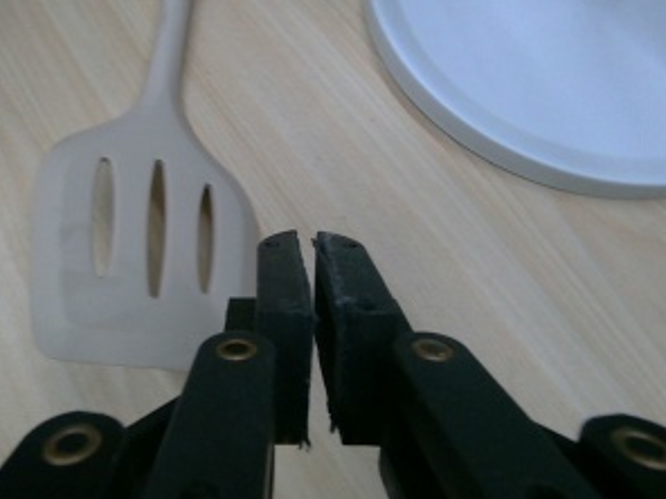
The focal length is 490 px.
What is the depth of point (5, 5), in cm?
23.2
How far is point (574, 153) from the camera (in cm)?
19.0
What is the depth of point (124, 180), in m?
0.170
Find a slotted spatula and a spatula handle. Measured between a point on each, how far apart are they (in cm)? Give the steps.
Slotted spatula: pixel (115, 318), depth ≈ 14.2 cm
Spatula handle: pixel (165, 79), depth ≈ 20.7 cm
Difference in the image plane ≈ 9.1 cm
Depth difference = 20.7 - 14.2 = 6.5 cm
Total distance = √(difference in the image plane² + depth difference²) = √(9.1² + 6.5²) = 11.2 cm
